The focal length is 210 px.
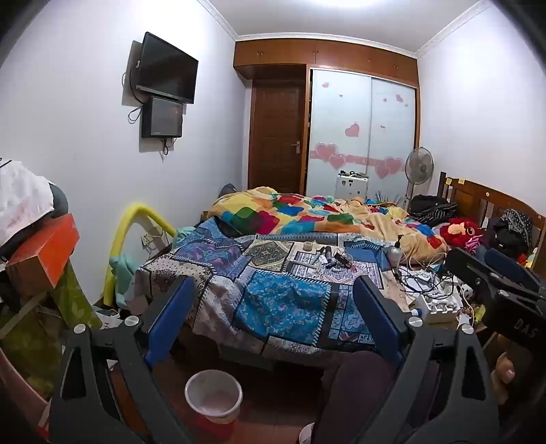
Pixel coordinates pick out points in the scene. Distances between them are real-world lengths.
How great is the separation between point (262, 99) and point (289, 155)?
1.02 m

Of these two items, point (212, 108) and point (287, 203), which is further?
point (212, 108)

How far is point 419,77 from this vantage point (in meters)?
1.80

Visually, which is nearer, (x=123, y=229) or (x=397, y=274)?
(x=397, y=274)

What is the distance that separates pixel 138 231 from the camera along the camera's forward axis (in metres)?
1.21

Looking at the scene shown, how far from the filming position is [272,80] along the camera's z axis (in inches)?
110.05

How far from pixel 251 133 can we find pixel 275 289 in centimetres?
301.1

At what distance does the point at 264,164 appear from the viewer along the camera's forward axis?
10.721 feet

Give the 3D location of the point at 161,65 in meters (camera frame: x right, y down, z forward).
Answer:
(-0.764, -1.054, 0.981)

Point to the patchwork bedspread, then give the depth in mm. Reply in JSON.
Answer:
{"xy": [280, 301], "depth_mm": 588}

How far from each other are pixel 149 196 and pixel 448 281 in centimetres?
184.3

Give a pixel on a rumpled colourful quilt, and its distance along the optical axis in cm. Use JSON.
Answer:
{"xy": [307, 212], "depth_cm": 124.0}

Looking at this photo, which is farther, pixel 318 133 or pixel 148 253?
pixel 318 133

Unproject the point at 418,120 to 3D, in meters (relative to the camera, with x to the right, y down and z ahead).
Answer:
(1.920, -1.325, 2.048)

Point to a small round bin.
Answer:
(213, 396)

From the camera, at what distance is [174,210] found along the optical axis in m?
1.65

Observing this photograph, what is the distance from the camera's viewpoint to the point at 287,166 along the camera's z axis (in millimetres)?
3205

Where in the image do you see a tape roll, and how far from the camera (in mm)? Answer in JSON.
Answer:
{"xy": [309, 246], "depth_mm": 836}

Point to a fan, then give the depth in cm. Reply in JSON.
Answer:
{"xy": [418, 167], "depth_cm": 180.7}

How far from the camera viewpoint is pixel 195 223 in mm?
2038

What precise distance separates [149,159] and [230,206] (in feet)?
2.38

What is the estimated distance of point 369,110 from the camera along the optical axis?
7.161ft
